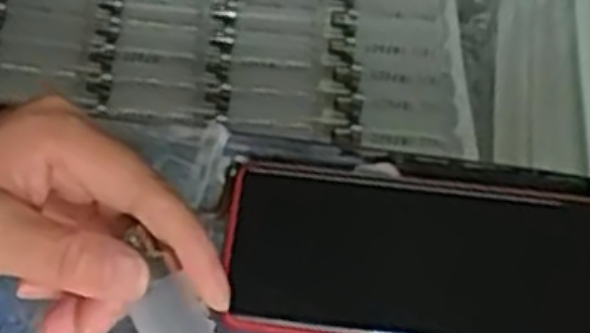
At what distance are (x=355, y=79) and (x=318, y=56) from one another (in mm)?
35

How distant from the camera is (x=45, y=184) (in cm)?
32.6

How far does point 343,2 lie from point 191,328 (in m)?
0.564

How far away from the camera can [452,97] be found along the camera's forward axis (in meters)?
0.806

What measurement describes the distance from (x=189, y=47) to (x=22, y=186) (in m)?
0.482

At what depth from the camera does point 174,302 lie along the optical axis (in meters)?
0.319

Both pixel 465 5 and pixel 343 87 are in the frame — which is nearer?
pixel 343 87

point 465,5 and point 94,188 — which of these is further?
point 465,5

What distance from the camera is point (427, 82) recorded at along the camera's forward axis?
80.5 cm

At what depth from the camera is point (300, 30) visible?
2.719 ft

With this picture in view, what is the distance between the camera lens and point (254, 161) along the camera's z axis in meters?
0.484

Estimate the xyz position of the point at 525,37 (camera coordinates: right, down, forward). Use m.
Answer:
(0.202, -0.114, 0.970)

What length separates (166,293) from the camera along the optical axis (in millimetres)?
319

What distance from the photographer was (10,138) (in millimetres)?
322

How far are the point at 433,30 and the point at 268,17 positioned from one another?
0.129 meters

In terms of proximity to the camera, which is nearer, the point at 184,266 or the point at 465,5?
the point at 184,266

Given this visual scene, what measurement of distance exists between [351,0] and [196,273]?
1.845 ft

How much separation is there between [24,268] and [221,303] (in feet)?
0.191

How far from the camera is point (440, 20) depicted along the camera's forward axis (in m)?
0.856

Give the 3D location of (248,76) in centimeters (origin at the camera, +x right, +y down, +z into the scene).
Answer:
(-3.4, -6.6, 79.2)

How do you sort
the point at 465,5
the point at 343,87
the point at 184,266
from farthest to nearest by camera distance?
the point at 465,5 > the point at 343,87 > the point at 184,266

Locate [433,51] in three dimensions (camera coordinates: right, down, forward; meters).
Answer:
(0.105, -0.088, 0.831)

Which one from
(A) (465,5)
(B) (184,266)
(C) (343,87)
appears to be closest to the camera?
(B) (184,266)
